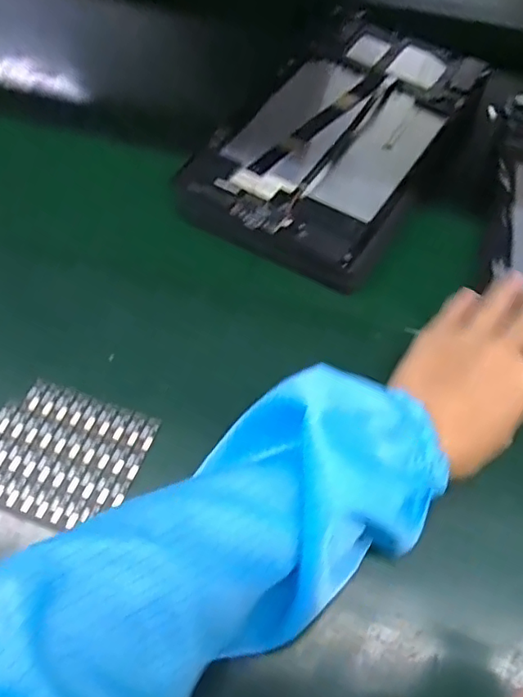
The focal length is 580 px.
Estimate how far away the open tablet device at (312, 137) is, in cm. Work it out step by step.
Opposite edges: (404, 36), (258, 255)
Actual span ≈ 20.5 cm
Span in the image = √((404 − 258)² + (255 − 36)²) = 263 px
Depth = focal length × actual span ÷ span in the image = 580 × 20.5 ÷ 263 = 45.2 cm
